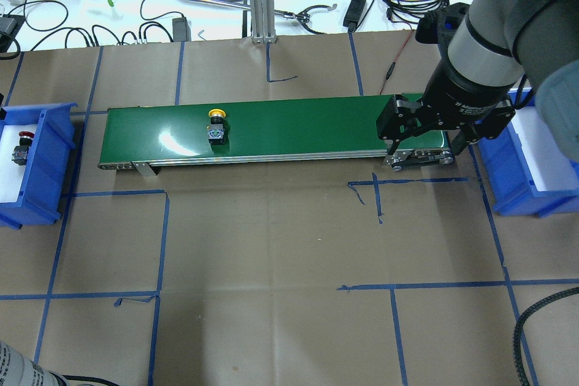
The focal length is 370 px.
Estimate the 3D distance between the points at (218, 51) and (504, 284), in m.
0.911
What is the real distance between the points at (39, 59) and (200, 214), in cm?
71.2
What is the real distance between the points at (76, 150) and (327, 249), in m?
0.668
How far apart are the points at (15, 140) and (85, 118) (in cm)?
17.3
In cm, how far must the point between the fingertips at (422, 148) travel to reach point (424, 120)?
8.9
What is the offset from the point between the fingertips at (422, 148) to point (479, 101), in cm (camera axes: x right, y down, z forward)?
-0.9, -3.0, -15.6
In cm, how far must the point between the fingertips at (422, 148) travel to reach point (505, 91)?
17.4
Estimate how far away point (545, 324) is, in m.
0.737
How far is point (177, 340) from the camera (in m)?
0.756
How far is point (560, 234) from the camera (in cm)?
80.4
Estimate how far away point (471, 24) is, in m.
0.335
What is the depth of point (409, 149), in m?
0.836
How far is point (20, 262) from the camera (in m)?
0.842
